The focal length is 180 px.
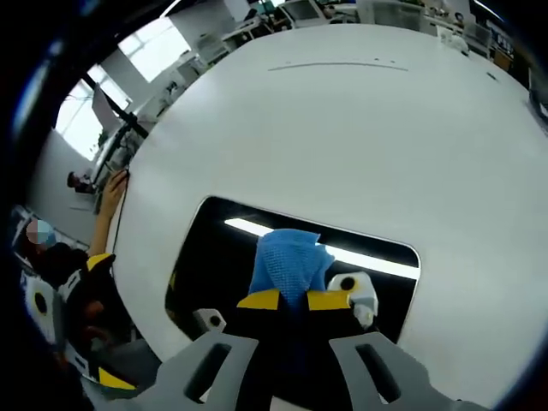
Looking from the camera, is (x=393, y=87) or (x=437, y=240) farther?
(x=393, y=87)

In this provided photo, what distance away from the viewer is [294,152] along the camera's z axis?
0.19 meters

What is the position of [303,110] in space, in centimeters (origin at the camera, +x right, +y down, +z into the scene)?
(2.5, -13.5, 21.7)

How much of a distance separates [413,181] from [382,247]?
7.2 centimetres

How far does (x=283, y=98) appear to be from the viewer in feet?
0.80

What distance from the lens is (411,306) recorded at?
97 mm

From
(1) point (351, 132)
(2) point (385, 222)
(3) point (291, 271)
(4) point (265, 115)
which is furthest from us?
(4) point (265, 115)

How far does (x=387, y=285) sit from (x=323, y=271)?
0.05m

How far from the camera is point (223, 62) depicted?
548 mm

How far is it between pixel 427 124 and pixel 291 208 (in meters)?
0.20

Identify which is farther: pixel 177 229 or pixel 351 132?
pixel 177 229

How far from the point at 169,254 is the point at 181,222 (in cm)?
4.6

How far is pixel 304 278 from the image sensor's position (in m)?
0.10

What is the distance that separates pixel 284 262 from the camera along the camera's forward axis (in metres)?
0.10

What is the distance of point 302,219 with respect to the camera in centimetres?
15.1

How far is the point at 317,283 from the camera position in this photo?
0.345 feet

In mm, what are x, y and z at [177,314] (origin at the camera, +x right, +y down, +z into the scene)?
(-120, 118, 151)

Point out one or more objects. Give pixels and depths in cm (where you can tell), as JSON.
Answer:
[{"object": "dark rectangular mirror", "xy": [214, 248]}, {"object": "blue cleaning cloth", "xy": [289, 261], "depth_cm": 10.5}, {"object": "cable", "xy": [125, 194]}, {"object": "white round table", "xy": [342, 128], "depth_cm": 18.2}]
